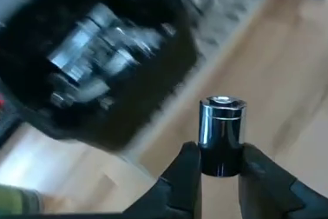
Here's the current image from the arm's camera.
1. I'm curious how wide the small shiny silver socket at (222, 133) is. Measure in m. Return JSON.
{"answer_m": 0.013}
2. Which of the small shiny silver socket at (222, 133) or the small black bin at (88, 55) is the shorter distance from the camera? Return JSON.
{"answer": "small shiny silver socket"}
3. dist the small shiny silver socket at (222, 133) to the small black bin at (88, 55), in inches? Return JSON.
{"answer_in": 5.6}
